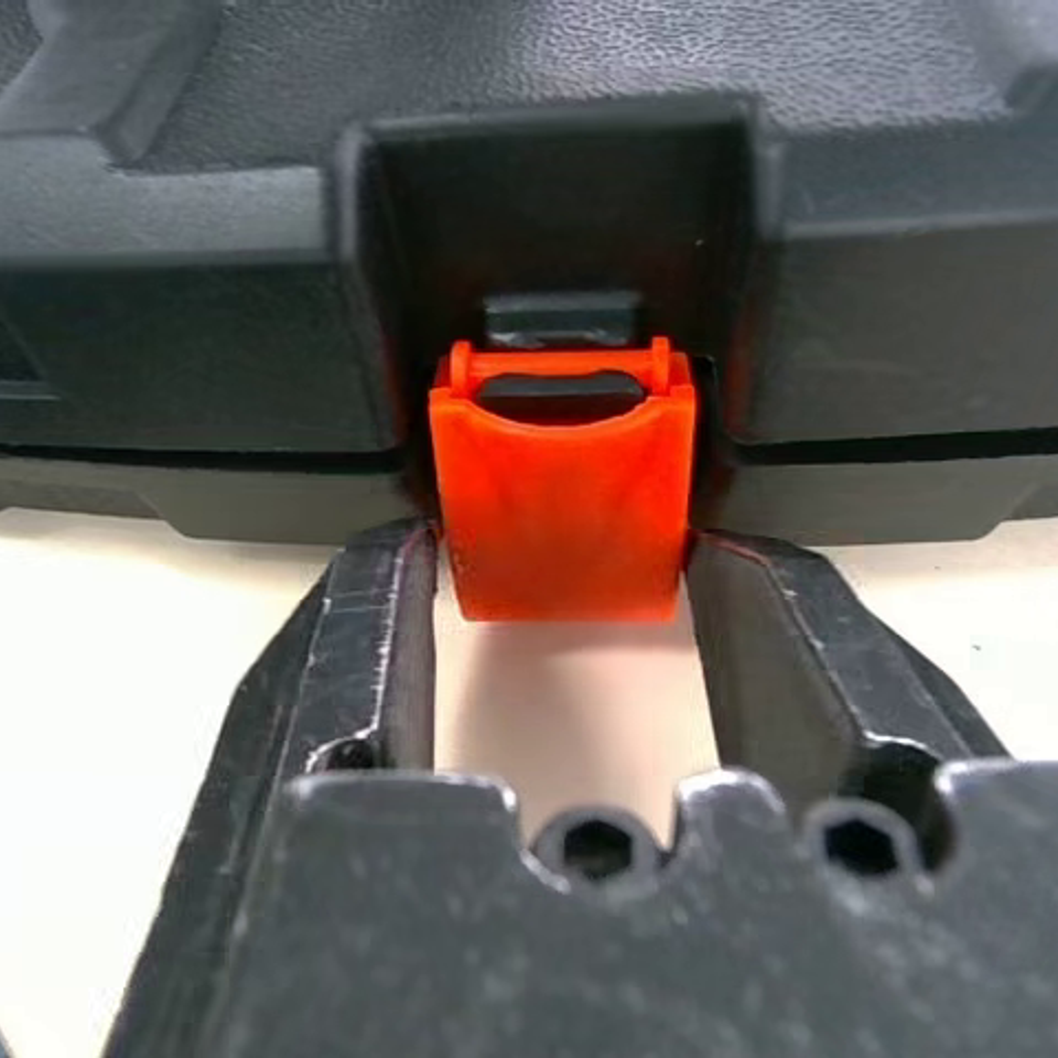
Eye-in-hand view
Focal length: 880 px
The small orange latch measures 3 centimetres across.
